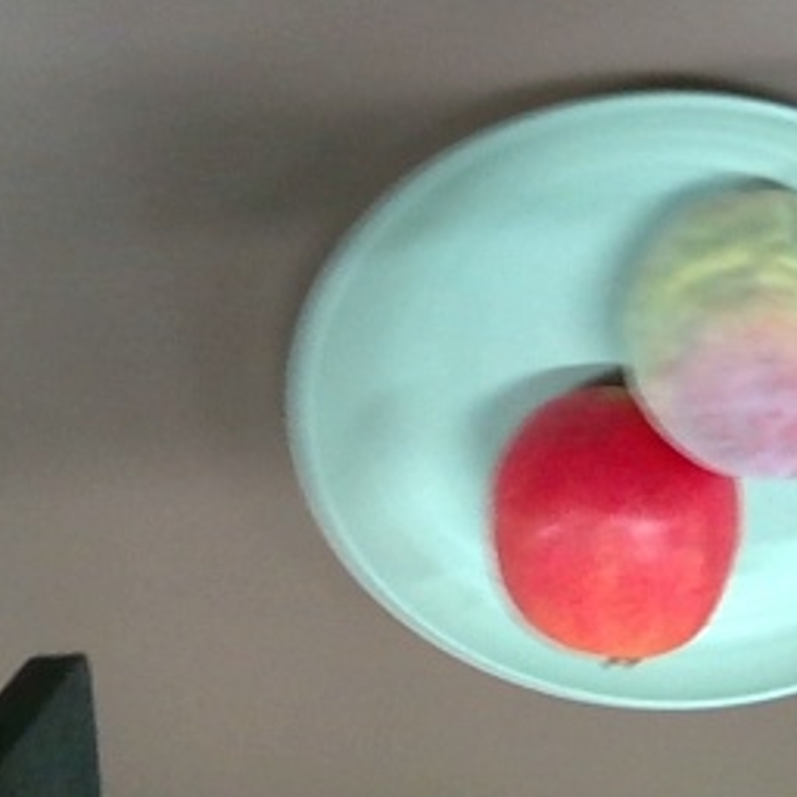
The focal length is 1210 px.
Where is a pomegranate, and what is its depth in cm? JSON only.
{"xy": [617, 530], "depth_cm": 33.1}
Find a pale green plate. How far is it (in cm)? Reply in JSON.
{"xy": [465, 306], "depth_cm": 37.1}
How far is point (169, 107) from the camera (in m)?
0.35
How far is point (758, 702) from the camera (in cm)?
45.0
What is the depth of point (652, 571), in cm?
33.3
